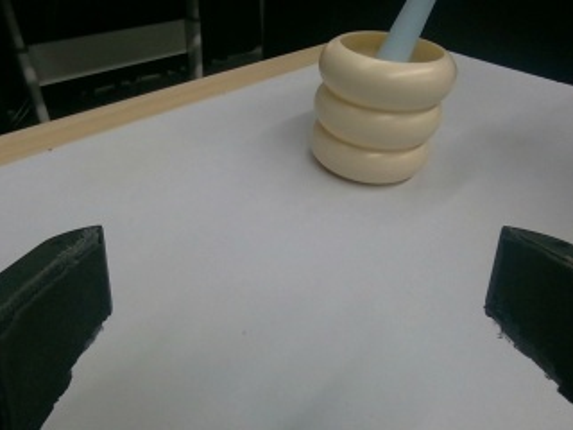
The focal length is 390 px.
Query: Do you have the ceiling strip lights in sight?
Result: No
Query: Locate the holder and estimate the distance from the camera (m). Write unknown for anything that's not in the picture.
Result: 380,106, 0.281 m
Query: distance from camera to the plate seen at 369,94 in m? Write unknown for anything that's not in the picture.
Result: unknown
